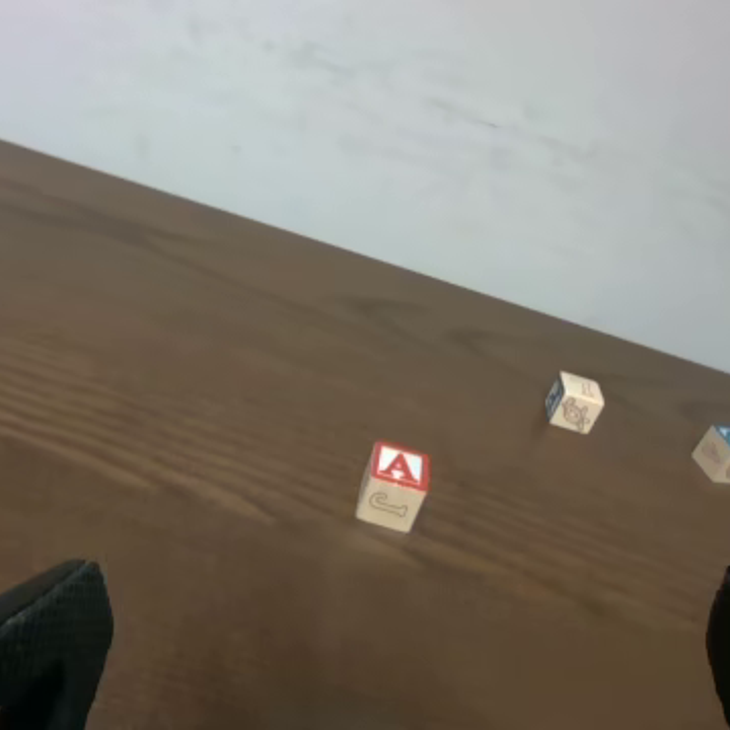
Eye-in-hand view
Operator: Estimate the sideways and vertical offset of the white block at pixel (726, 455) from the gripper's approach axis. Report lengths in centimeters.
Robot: right 22.8 cm and down 19.0 cm
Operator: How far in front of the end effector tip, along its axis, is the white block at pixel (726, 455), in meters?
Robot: approximately 0.320 m
